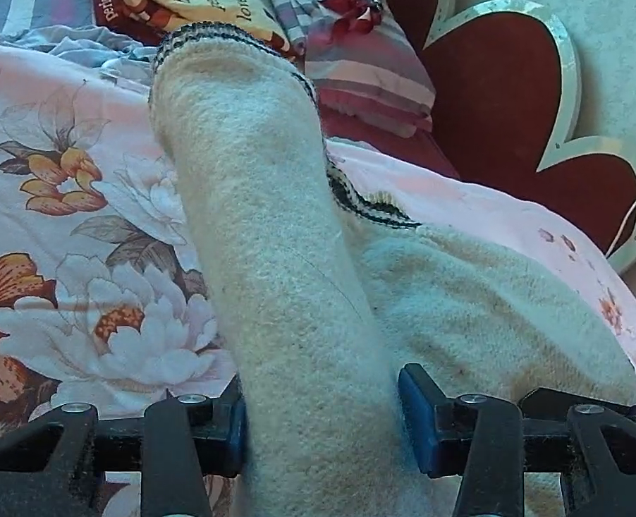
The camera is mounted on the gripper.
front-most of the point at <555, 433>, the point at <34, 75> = The point at <555, 433>.
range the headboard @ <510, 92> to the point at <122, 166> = 57 in.
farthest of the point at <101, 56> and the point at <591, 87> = The point at <591, 87>.
